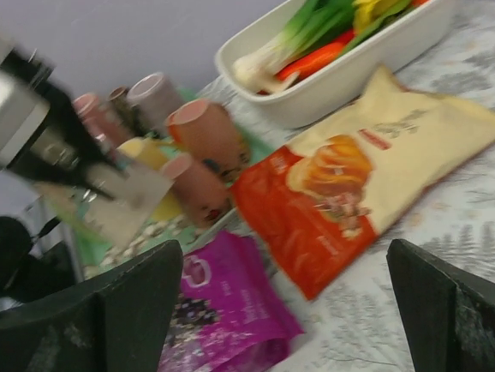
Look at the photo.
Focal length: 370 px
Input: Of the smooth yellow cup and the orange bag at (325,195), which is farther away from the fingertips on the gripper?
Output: smooth yellow cup
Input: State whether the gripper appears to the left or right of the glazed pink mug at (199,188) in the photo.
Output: right
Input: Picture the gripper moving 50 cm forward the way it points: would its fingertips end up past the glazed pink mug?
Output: Yes
